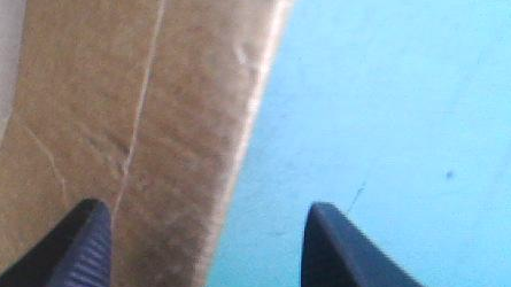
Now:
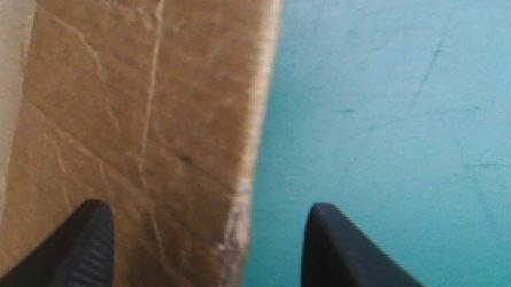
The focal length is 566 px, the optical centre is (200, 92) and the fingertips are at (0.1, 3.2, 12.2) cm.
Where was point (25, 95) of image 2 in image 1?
out of view
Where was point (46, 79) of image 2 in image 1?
[11, 186]
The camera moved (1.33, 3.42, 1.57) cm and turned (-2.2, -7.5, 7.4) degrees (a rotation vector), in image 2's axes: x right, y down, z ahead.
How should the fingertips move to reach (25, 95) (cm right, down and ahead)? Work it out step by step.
In image 1: out of view, so can't triangulate
Depth ≈ 19.0 cm
Right of the camera = (x - centre x) * depth / focal length = (25 - 200) * 19.0 / 566 = -5.9 cm
Down from the camera = (y - centre y) * depth / focal length = (95 - 92) * 19.0 / 566 = 0.1 cm
Offset = (right, down, depth) - fingertips = (-5.9, 0.1, 19.0) - (0.1, 3.2, 12.2) = (-6.0, -3.1, 6.8) cm
Is that point where the fingertips would close? no
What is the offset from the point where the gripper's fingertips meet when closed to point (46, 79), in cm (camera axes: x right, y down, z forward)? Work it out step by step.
In image 1: (11, 186)
Lens distortion: small
With the camera's turn undone = (11, 186) rotated by (2.2, 7.5, -7.4) degrees = (103, 179)
Parallax in y = 179 - 79 = 100 px
Pixels from centre = 179 - 92 = 87 px
Depth = (focal length * move down - pixels from centre * move ahead) / parallax = (566 * 3.42 - 87 * 1.57) / 100 = (1935.72 - 136.59) / 100 = 1799.13 / 100 = 18.0 cm
Right of the camera = (x - centre x) * depth / focal length = (46 - 200) * 18.0 / 566 = -4.9 cm
Down from the camera = (y - centre y) * depth / focal length = (79 - 92) * 18.0 / 566 = -0.4 cm
Offset = (right, down, depth) - fingertips = (-4.9, -0.4, 18.0) - (0.1, 3.2, 12.2) = (-5.0, -3.6, 5.8) cm
Is that point where the fingertips would close? no
